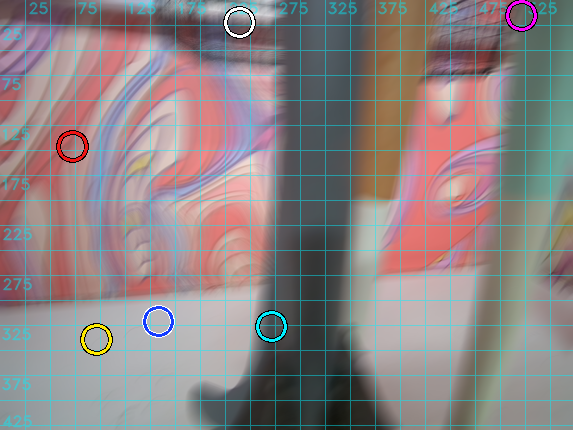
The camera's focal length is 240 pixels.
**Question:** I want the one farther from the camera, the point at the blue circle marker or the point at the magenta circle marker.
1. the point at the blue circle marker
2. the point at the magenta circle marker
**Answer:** 1

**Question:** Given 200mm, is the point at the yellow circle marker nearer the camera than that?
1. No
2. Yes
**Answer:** 1

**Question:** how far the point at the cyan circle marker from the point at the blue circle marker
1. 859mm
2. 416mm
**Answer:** 2

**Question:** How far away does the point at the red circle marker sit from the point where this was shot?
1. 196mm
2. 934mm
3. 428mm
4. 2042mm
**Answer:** 3

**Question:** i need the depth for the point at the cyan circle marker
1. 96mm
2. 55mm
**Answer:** 1

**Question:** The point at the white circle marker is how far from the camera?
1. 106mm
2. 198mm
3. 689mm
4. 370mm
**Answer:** 4

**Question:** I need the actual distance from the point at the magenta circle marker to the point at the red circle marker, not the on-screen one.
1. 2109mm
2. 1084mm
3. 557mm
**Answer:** 3

